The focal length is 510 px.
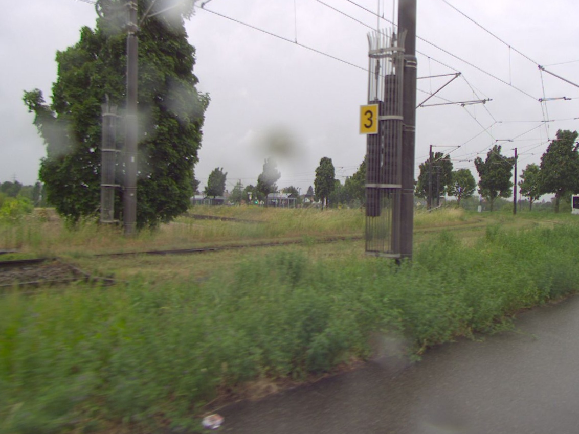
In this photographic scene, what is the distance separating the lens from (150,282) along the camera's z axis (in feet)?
22.2

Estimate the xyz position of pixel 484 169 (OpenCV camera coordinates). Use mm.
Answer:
(25944, -6124, 66935)

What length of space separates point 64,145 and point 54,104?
7.08ft

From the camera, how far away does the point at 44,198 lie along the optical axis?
17.8 meters

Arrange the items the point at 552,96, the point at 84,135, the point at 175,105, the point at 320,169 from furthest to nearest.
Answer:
1. the point at 552,96
2. the point at 175,105
3. the point at 84,135
4. the point at 320,169

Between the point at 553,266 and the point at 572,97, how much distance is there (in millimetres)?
16888

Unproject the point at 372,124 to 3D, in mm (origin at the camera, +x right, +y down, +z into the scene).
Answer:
(1155, -1234, 7018)

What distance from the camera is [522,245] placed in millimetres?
9216

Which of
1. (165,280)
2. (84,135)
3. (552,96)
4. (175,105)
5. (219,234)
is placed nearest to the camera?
(165,280)

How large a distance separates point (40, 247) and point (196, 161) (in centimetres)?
925

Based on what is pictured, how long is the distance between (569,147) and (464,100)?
1537 inches

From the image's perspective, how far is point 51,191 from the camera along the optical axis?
712 inches

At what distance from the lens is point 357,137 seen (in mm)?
7167

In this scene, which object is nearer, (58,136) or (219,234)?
(219,234)

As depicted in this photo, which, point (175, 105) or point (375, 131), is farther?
point (175, 105)

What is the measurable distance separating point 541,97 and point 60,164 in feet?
63.4

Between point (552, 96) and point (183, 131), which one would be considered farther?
point (552, 96)

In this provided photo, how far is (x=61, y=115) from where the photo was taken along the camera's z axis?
17438 millimetres

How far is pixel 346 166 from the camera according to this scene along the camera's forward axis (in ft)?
23.2

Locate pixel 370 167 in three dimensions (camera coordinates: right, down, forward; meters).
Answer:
(10.58, -6.28, 66.58)

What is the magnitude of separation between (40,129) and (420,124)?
49.8 ft

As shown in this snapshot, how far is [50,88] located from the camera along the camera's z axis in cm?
1871

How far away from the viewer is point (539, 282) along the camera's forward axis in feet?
21.8
